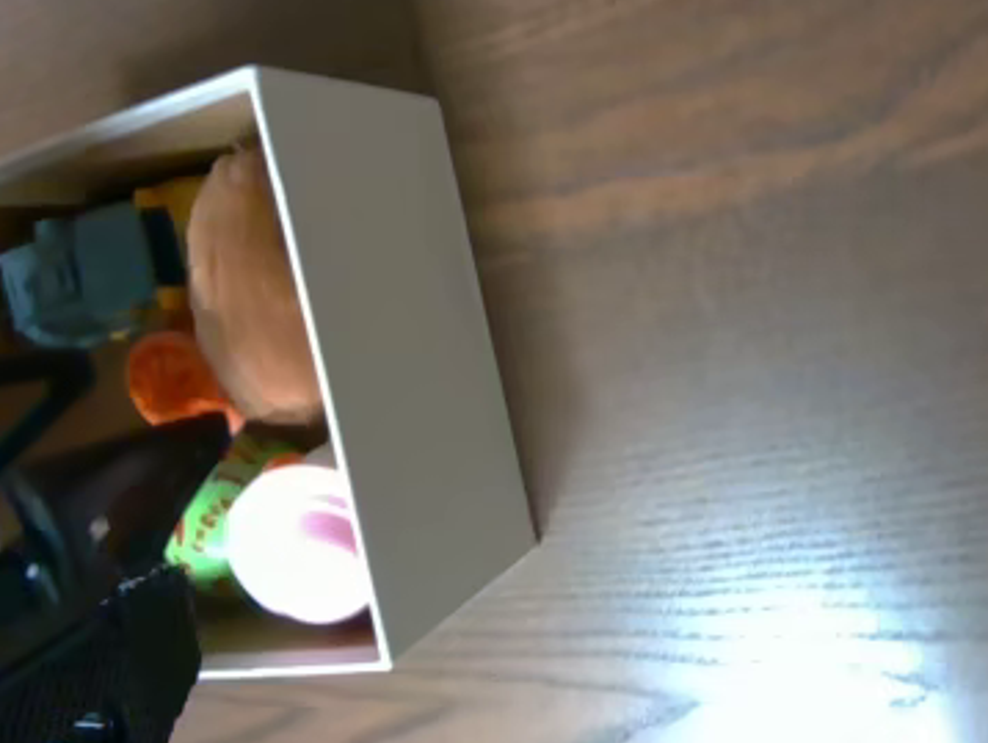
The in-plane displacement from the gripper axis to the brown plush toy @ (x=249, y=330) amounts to 12 centimeters left and 6 centimeters down.
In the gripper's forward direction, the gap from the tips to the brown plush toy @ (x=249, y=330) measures 19 centimeters.
